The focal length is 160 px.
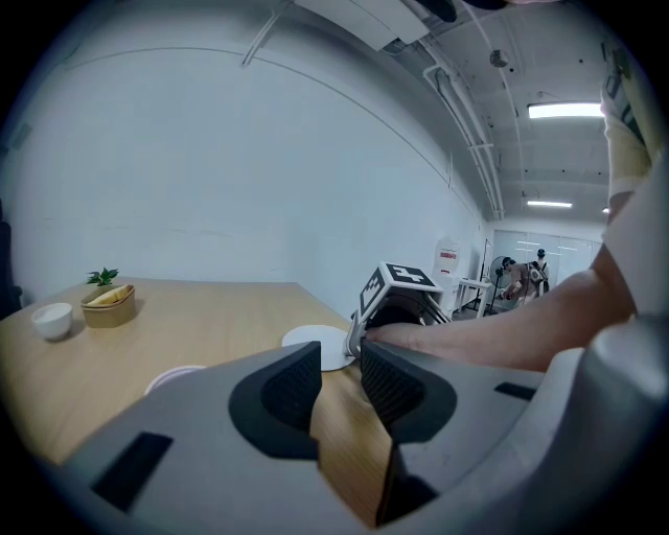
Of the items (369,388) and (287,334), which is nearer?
(369,388)

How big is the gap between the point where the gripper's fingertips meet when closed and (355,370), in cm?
19.2

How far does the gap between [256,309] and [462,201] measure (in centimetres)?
319.4

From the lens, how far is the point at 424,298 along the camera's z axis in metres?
0.162

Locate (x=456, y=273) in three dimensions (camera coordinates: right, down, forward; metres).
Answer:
(1.489, 0.092, 1.707)

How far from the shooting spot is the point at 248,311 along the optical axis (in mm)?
406

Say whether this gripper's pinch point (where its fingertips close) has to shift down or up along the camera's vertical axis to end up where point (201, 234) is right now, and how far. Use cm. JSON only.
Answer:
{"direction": "up", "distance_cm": 19.7}

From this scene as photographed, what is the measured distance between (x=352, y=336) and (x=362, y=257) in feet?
3.113

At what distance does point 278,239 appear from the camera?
0.785m

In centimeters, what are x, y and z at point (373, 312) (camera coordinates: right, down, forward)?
(4.0, 5.2, 16.8)

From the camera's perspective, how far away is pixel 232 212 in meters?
0.644

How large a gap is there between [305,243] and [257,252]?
0.862 ft

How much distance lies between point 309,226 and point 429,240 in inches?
56.28

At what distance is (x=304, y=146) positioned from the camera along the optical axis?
0.772 m

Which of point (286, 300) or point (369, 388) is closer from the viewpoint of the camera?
point (369, 388)

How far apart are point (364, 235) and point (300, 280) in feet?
1.777

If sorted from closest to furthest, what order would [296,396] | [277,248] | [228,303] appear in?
[296,396]
[228,303]
[277,248]

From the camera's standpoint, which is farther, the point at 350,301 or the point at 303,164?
the point at 350,301

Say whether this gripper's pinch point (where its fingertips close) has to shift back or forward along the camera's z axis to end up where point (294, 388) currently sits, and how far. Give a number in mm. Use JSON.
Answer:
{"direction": "back", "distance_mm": 33}

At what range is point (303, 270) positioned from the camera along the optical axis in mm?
881

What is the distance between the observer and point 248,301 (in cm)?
47.8

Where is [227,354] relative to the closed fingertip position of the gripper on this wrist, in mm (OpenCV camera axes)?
(-204, 105, 115)

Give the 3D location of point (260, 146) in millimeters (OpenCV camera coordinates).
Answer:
(-395, -615, 650)

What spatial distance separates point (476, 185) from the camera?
2.684 m

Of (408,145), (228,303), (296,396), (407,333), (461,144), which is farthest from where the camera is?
(461,144)

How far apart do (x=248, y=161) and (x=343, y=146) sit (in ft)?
2.024

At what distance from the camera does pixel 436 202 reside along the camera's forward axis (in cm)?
165.6
